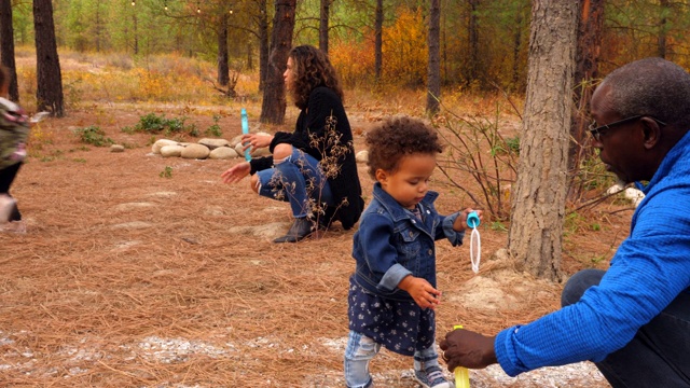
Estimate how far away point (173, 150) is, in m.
8.766
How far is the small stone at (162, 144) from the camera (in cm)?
896.1
